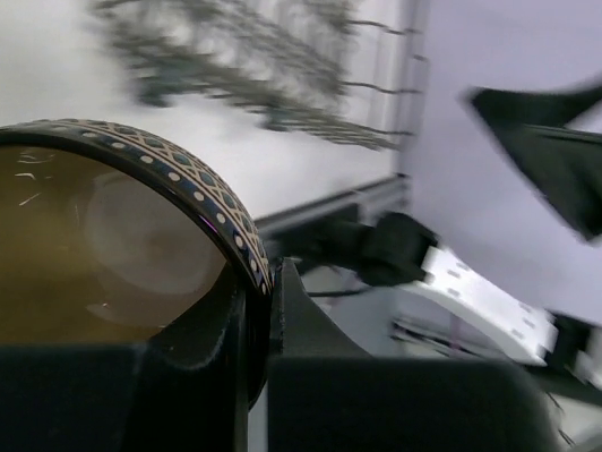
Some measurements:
the dish rack seen at x=265, y=44 camera range: 465mm
pixel x=517, y=309 range from camera: 553mm
farthest of pixel x=538, y=421 and pixel x=517, y=33: Pixel x=517, y=33
